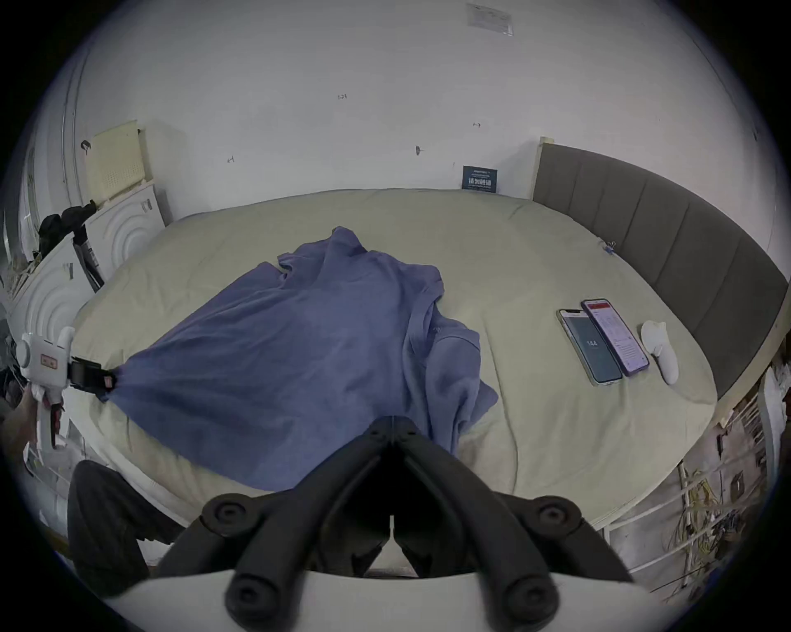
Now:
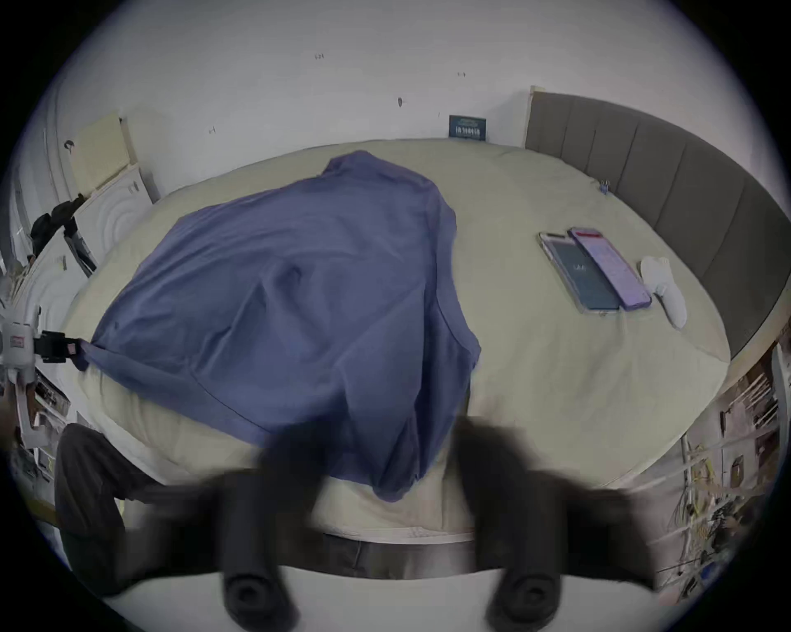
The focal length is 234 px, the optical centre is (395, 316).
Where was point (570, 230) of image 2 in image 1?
[583, 303]
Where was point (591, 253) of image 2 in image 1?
[601, 325]
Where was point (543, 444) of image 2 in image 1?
[568, 489]
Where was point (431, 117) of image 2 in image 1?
[446, 167]
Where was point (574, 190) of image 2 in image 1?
[584, 254]
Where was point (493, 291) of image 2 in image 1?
[530, 373]
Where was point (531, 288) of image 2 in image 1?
[557, 368]
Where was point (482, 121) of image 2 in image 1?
[493, 172]
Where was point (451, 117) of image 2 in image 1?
[465, 168]
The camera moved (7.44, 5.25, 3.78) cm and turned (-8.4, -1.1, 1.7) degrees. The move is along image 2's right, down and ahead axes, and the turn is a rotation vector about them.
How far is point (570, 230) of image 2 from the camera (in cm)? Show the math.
Same point in image 1: (583, 303)
Lens distortion: too large to triangulate
Depth by eye ≈ 28.6 cm
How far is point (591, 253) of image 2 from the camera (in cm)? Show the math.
Same point in image 1: (601, 325)
Lens distortion: too large to triangulate
Depth by eye ≈ 25.1 cm
